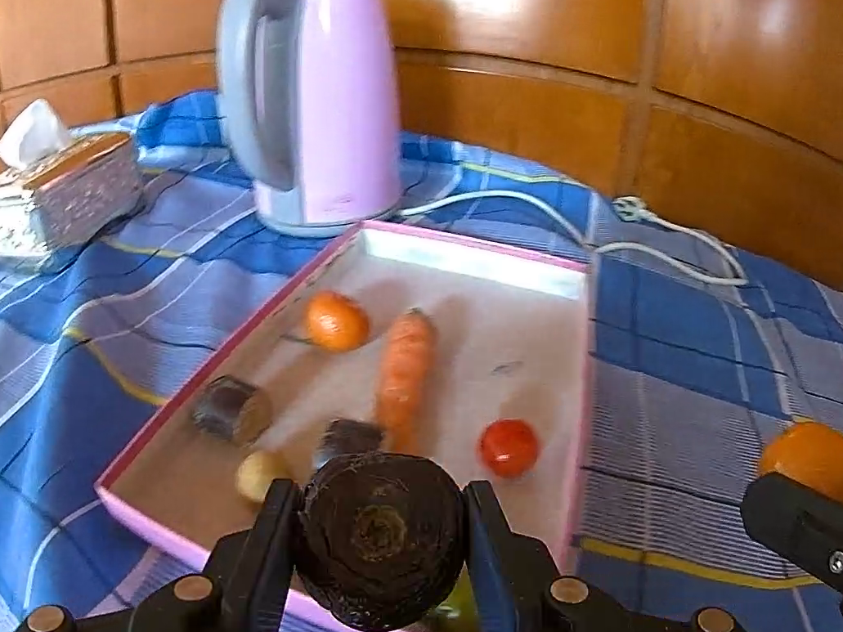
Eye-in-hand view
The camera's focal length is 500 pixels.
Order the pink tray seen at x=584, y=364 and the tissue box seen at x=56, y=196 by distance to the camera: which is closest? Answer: pink tray
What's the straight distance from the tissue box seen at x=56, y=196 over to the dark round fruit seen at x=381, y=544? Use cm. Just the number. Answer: 45.6
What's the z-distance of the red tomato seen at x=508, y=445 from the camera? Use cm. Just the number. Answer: 22.2
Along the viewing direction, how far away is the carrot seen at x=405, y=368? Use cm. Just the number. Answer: 26.0
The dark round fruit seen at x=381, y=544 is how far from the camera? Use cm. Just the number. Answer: 10.1
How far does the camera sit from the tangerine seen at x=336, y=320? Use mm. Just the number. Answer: 287
